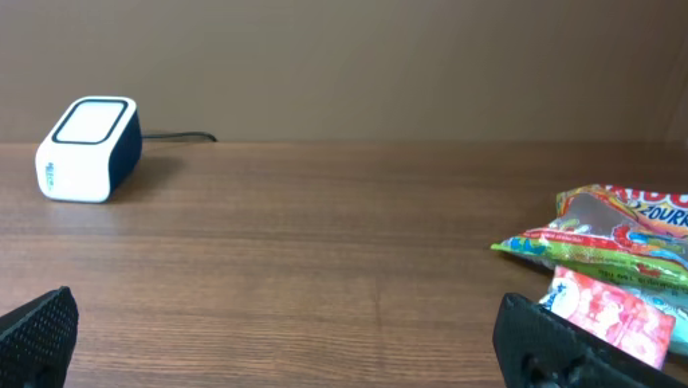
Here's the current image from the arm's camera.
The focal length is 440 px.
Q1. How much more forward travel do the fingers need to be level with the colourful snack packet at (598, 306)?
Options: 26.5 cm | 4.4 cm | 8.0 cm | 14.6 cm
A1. 14.6 cm

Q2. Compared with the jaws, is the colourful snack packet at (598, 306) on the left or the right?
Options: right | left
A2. right

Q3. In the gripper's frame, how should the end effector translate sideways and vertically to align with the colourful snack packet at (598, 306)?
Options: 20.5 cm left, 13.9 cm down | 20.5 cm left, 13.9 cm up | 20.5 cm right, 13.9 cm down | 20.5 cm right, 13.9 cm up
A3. 20.5 cm right, 13.9 cm down

